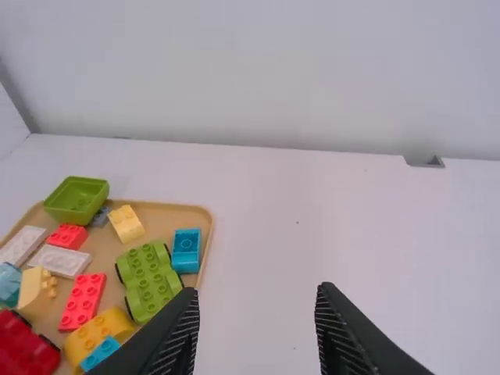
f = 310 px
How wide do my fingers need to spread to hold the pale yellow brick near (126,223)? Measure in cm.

Approximately 3.2 cm.

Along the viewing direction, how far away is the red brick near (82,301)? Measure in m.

About 0.331 m from the camera.

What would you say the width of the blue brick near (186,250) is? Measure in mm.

About 33 mm across.

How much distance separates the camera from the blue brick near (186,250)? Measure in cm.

Its depth is about 36.9 cm.

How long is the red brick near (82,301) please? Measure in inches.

2.4 in end to end.

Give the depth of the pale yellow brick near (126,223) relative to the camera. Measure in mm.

Roughly 402 mm.

